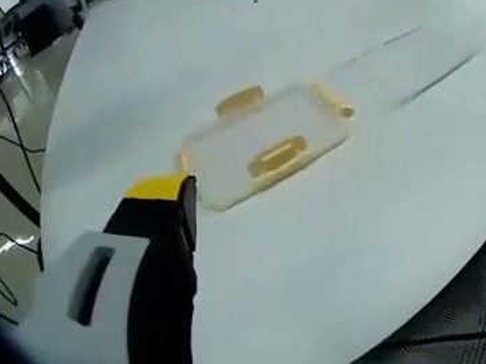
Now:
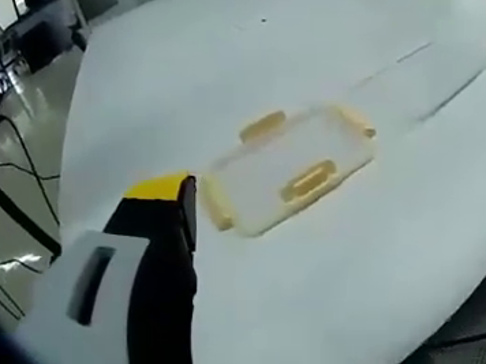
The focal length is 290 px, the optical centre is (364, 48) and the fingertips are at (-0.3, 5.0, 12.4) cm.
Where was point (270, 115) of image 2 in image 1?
[247, 89]
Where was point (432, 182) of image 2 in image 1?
[410, 165]
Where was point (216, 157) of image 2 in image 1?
[191, 130]
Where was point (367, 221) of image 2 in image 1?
[338, 202]
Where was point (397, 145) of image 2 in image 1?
[377, 126]
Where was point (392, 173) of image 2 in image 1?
[368, 154]
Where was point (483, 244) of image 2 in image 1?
[468, 237]
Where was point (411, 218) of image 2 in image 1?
[385, 202]
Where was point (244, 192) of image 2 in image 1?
[213, 165]
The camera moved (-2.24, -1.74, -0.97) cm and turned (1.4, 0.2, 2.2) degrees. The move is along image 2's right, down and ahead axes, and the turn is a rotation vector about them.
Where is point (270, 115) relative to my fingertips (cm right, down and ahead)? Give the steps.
Match in image 1: (247, 89)
Lens distortion: too large to triangulate
Estimated depth ~ 30.9 cm
Right of the camera ~ -10.5 cm
Down from the camera ~ 7.5 cm
From the fingertips = (right, down, depth) - fingertips = (-10.5, 7.5, 30.9) - (-0.3, 5.0, 12.4) = (-10.2, 2.5, 18.5) cm
Between the fingers? no
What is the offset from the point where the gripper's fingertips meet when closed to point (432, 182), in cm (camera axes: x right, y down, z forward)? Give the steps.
Match in image 1: (410, 165)
Lens distortion: too large to triangulate
Estimated depth ~ 26.4 cm
Right of the camera ~ 6.8 cm
Down from the camera ~ 13.5 cm
From the fingertips = (right, down, depth) - fingertips = (6.8, 13.5, 26.4) - (-0.3, 5.0, 12.4) = (7.1, 8.5, 14.0) cm
Between the fingers? no
